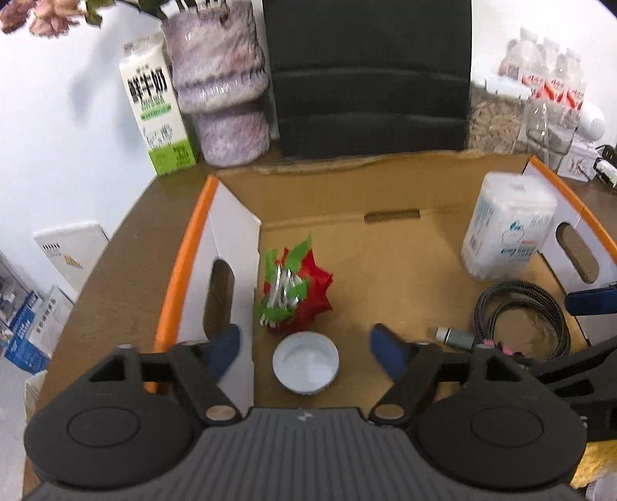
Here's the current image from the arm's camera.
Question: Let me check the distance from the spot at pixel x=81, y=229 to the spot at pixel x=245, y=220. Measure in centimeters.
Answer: 74.8

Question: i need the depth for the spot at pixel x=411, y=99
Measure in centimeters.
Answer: 31.5

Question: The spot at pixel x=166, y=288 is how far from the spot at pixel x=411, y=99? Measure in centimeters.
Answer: 36.4

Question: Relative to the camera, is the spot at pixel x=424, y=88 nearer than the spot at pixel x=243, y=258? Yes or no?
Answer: No

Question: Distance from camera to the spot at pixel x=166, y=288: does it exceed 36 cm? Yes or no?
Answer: No

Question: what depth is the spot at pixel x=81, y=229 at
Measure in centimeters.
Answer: 67.2

